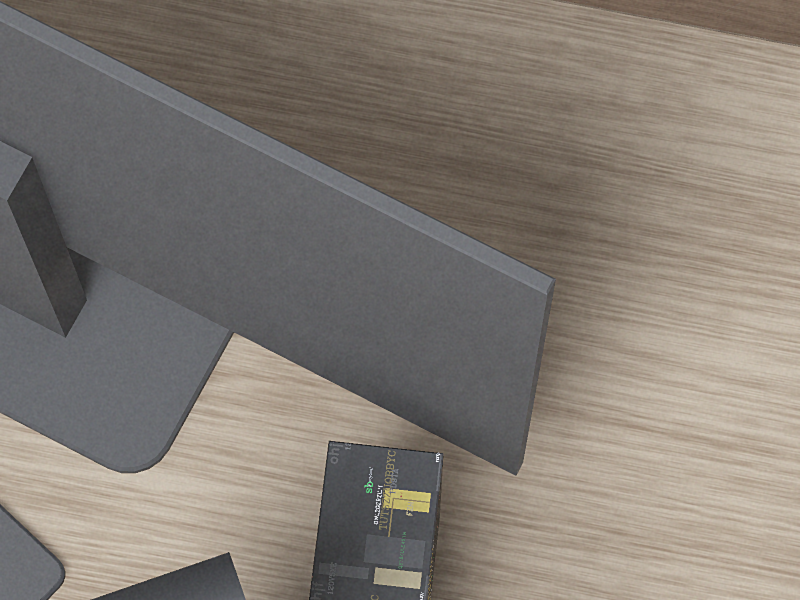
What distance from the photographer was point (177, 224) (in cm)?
149.3

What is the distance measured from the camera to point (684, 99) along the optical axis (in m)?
1.810

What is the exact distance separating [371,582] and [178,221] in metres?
0.217

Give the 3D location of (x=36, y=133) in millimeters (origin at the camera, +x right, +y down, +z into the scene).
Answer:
(-172, -79, 1465)

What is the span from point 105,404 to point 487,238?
0.788 feet

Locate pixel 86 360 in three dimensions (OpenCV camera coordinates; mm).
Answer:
(-179, 34, 1759)

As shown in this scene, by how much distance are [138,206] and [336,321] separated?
11.2cm

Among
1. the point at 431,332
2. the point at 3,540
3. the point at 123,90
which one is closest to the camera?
the point at 123,90

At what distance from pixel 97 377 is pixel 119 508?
7.6cm

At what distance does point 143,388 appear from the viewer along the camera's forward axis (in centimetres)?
175.5

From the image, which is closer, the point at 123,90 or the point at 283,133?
the point at 123,90

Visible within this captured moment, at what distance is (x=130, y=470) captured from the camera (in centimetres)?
174.4

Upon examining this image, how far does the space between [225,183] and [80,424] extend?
407 mm

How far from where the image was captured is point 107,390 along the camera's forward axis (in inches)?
69.08

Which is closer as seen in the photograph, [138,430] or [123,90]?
[123,90]

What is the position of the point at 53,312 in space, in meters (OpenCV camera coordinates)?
(-0.192, 0.007, 1.710)

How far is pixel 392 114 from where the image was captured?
71.17 inches

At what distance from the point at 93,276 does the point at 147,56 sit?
0.140m

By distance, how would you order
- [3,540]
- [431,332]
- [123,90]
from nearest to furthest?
[123,90], [431,332], [3,540]

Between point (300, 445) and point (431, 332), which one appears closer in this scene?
point (431, 332)

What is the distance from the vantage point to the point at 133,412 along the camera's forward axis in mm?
1751

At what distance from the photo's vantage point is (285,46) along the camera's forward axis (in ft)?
5.967

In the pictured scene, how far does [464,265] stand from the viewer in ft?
4.273
